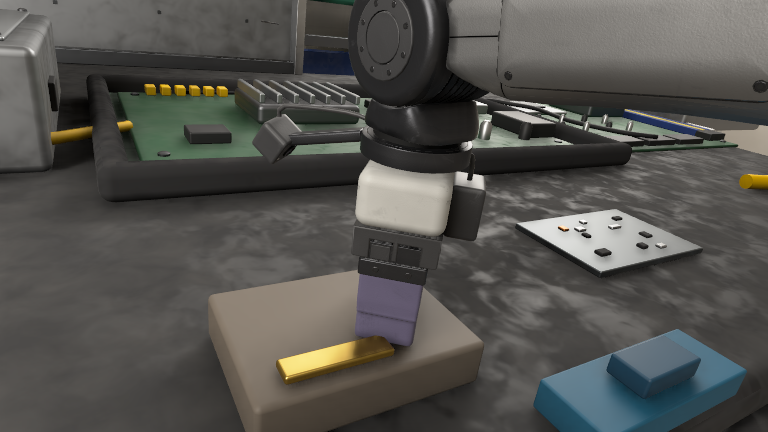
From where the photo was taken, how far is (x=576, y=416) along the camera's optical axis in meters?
0.301

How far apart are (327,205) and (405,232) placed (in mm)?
344

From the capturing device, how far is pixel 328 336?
321 mm

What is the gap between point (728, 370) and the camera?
35.8 centimetres

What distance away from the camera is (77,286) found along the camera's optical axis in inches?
15.68

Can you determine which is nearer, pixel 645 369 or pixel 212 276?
pixel 645 369

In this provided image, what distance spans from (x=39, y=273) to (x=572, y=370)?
42.5cm

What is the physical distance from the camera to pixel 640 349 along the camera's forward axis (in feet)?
1.118

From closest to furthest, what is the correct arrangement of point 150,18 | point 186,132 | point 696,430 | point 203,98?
point 696,430 → point 186,132 → point 203,98 → point 150,18

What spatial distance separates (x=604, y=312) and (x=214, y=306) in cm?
34.5

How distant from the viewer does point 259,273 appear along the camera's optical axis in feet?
1.477

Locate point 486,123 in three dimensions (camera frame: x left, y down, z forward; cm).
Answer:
(-19.9, -18.0, 95.6)

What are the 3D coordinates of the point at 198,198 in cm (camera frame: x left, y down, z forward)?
(22.3, -2.1, 59.2)

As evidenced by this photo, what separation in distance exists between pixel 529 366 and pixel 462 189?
161mm

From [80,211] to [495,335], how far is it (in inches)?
17.43

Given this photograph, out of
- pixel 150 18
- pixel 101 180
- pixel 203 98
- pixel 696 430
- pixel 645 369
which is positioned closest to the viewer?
pixel 645 369

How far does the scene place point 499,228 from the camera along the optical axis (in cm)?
61.7

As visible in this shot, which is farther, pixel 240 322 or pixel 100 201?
pixel 100 201

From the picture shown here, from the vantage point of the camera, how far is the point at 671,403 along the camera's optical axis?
31.7 centimetres

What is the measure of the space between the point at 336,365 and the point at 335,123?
694 mm

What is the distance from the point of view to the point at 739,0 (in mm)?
155

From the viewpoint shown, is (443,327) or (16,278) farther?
(16,278)

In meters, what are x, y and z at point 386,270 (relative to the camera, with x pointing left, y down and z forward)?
(-0.001, 0.033, 0.294)
